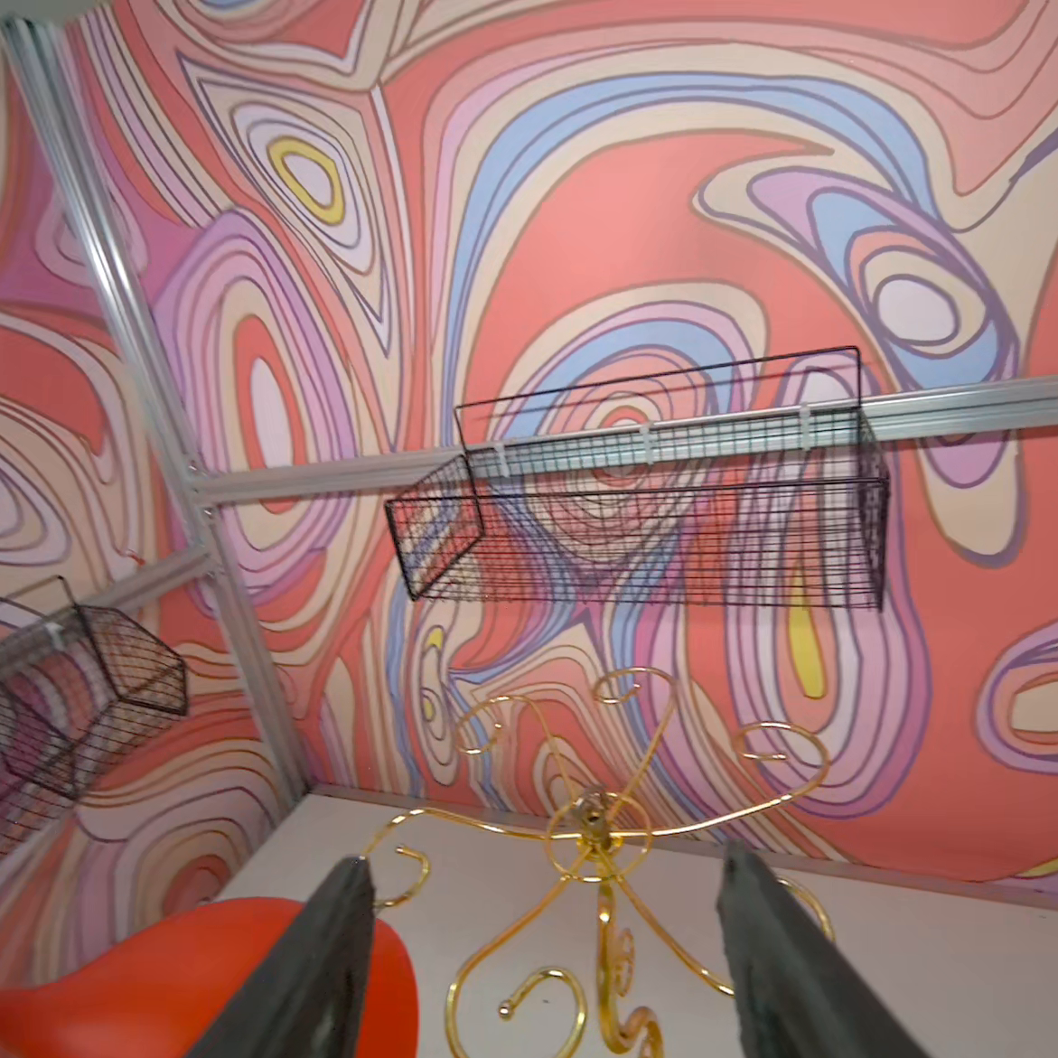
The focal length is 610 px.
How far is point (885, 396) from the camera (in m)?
0.497
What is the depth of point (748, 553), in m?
0.610
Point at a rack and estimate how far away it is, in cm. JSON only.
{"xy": [700, 483], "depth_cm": 60.3}
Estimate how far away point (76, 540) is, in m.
0.697
